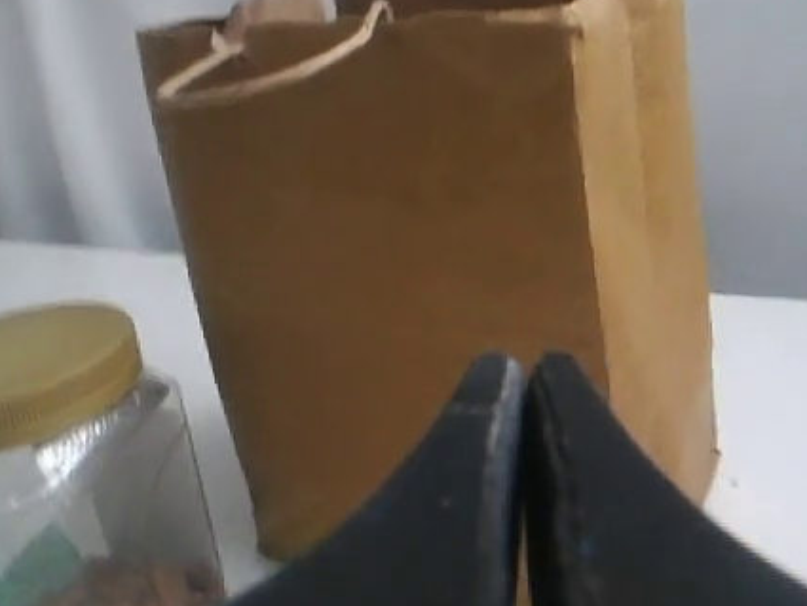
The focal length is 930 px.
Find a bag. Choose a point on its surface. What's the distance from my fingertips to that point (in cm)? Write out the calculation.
Where the fingertips would meet: pixel (522, 471), depth ≈ 12.0 cm
Bag: pixel (437, 227), depth ≈ 36.0 cm
Ahead = object depth − fingertip depth = 36.0 − 12.0 = 24.0 cm
Right of the fingertips ≈ -3.0 cm
Down from the fingertips ≈ -2.7 cm
Straight-line distance = √(ahead² + right² + down²) = √(24.0² + (-3.0)² + (-2.7)²) = 24.3 cm
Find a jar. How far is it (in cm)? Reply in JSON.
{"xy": [38, 492], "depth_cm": 33.9}
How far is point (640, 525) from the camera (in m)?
0.076
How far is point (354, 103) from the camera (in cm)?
35.1
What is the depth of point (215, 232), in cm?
40.7
